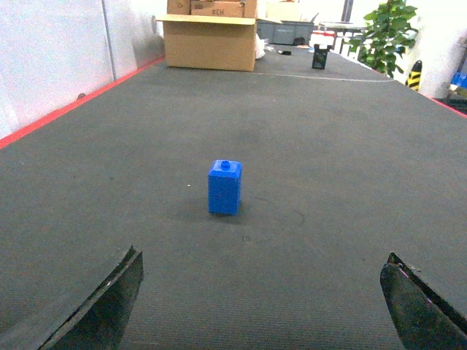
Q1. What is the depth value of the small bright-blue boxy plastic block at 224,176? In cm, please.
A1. 42.0

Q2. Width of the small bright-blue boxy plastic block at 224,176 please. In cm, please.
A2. 4.7

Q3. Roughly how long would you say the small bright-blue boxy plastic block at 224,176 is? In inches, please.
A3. 3.2

